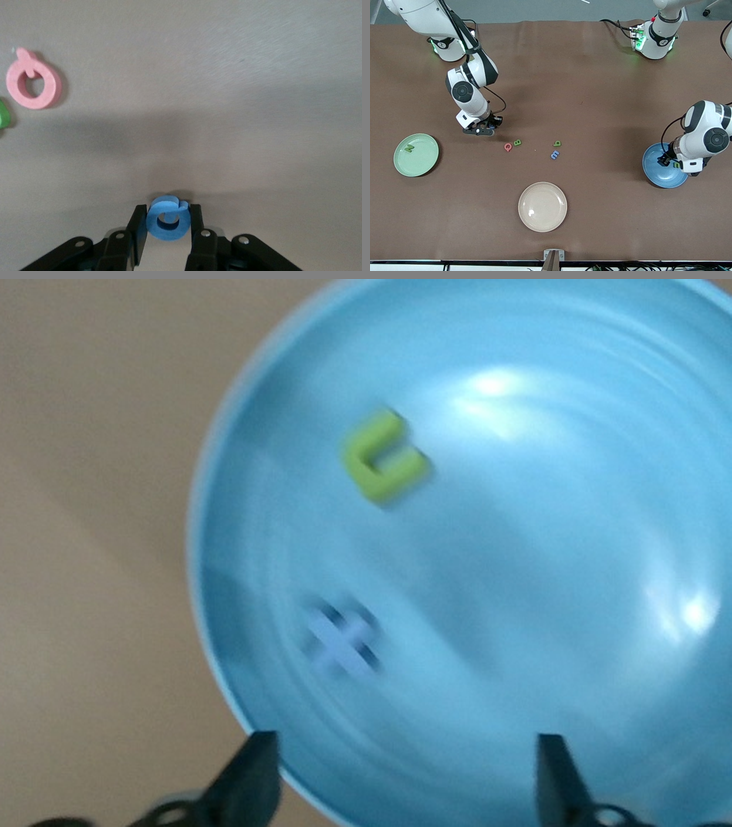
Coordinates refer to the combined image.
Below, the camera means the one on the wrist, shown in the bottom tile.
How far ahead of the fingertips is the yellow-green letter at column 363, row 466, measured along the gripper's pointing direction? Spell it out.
two centimetres
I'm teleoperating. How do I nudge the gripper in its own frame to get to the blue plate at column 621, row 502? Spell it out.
right by seven centimetres, up by eight centimetres and forward by two centimetres
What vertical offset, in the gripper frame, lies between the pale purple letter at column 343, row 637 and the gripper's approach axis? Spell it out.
up by three centimetres
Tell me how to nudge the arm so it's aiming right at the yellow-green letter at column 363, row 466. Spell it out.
left by one centimetre and up by nine centimetres
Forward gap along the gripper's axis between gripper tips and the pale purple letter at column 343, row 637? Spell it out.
four centimetres
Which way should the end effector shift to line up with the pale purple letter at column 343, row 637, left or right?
left
